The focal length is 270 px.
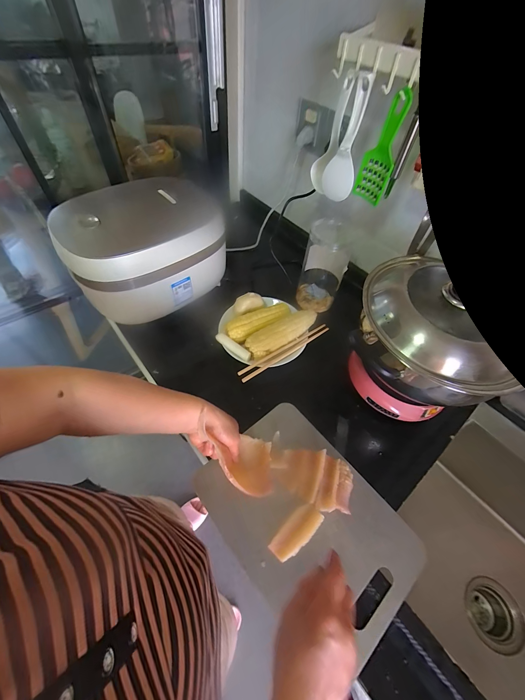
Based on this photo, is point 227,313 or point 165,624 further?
point 227,313

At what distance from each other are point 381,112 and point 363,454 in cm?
71.2

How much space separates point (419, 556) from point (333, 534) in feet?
0.40

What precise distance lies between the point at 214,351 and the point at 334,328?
29.8cm

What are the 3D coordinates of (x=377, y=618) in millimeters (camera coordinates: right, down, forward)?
(158, 369, 377)

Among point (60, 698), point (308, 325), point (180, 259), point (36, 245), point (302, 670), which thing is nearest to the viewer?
point (60, 698)

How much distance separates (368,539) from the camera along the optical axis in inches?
16.83

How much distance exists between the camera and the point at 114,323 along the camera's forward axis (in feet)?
1.94

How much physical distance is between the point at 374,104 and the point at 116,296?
0.61 metres

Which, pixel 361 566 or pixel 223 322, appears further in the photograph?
pixel 223 322

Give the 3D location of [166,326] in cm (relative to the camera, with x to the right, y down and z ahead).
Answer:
(-22.2, -5.4, 63.1)

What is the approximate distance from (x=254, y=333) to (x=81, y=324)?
1482 millimetres

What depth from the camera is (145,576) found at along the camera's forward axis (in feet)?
0.82

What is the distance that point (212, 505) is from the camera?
1.486 ft

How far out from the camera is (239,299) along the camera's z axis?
608 mm

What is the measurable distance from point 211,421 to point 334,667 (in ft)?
0.90

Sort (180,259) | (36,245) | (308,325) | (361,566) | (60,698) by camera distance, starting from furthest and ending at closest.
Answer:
1. (36,245)
2. (308,325)
3. (180,259)
4. (361,566)
5. (60,698)

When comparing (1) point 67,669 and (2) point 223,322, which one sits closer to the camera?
(1) point 67,669

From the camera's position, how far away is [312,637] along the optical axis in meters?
0.24

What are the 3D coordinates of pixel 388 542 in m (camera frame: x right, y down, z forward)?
(0.193, 0.294, 0.418)

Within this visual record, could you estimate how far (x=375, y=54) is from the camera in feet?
1.39

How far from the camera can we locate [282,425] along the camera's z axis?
0.53 metres

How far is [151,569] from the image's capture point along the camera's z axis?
0.26m
